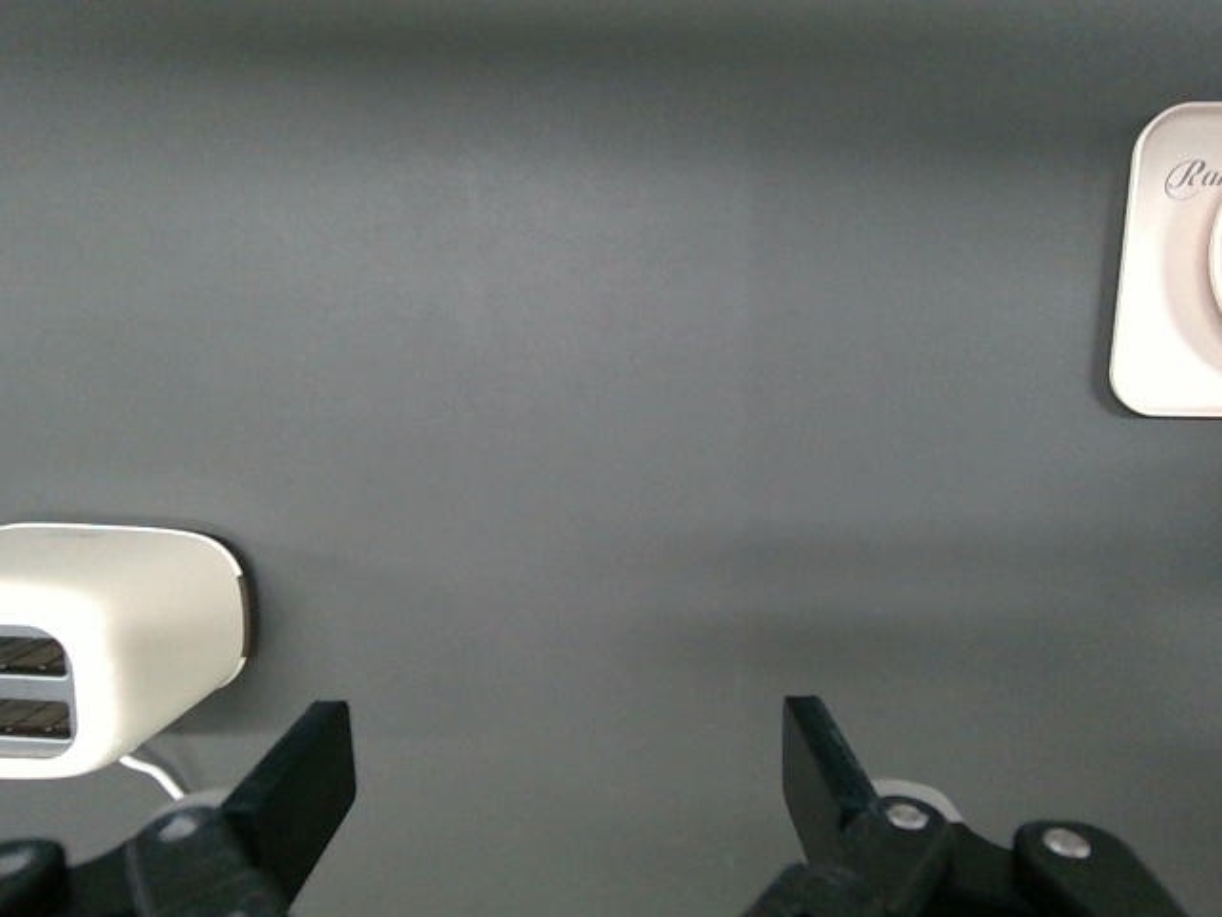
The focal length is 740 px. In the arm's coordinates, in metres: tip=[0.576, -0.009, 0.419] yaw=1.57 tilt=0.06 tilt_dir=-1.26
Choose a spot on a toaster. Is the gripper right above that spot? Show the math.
Toaster: at (115, 640)
Where the gripper would land: (637, 487)
Offset right in the image ≈ -0.320 m
Offset up in the image ≈ -0.072 m
Image right, in the arm's axes = (cos(yaw), sin(yaw)) = (cos(1.57), sin(1.57)) = (0.001, 1.000)
Image up, in the arm's axes = (-sin(yaw), cos(yaw)) = (-1.000, 0.001)
Move = offset right × image right + offset up × image up = -0.320 × (0.001, 1.000) + (-0.072) × (-1.000, 0.001) = (0.072, -0.320) m
Target = tip + move = (0.576, -0.009) + (0.072, -0.320) = (0.648, -0.329) m
Distance to move = √(0.072² + (-0.320)²) = 0.328 m
Lined up (within 0.02 m)? 0.328 ≥ 0.02, so no
